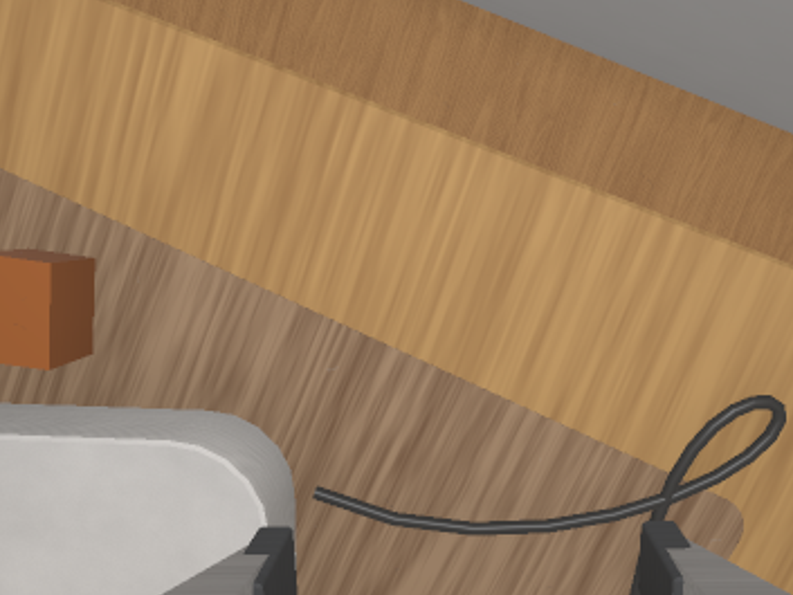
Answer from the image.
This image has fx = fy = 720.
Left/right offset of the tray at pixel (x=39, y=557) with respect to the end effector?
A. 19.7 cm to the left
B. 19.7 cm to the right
A
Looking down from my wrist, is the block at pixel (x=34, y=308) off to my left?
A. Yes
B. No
A
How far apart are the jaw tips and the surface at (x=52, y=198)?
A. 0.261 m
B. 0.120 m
A
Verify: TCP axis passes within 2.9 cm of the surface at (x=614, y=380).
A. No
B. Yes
A
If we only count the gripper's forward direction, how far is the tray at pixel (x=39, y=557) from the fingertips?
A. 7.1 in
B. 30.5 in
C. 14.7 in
A
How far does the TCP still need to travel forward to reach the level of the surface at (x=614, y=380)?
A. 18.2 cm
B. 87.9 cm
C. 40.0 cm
A
